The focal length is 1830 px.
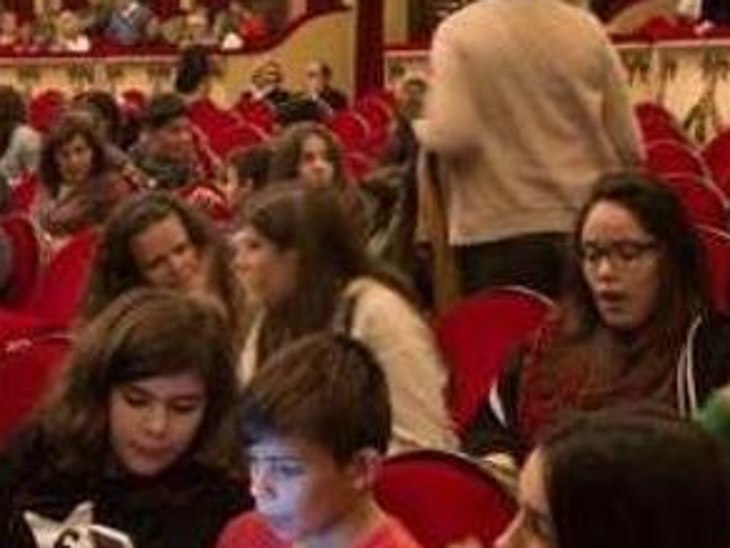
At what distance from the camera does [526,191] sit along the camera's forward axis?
11.9 feet

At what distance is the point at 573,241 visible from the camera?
113 inches

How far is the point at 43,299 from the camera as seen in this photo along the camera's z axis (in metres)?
4.78

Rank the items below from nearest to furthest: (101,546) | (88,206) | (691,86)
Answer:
(101,546) → (88,206) → (691,86)

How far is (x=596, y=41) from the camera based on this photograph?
3.61 m

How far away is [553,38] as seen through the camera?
3.58m

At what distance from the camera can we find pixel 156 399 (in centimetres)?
225

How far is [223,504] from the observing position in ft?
7.47

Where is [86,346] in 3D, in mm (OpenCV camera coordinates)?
(-355, 92, 2319)

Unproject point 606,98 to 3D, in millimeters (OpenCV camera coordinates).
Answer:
(452, -333, 3628)

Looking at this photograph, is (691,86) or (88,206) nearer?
(88,206)

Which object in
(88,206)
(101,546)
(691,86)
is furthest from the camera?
(691,86)

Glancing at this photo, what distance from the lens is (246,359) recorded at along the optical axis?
10.1 ft

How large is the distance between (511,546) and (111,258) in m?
2.06

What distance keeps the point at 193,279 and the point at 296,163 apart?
1.48 m

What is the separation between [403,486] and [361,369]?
0.24 meters

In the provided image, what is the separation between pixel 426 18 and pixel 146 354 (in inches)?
647

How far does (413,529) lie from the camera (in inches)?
84.3

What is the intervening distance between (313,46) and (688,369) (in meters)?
14.2

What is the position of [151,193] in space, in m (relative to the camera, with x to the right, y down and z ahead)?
(-0.43, -0.16, 3.66)

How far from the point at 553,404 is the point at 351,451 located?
0.85 m
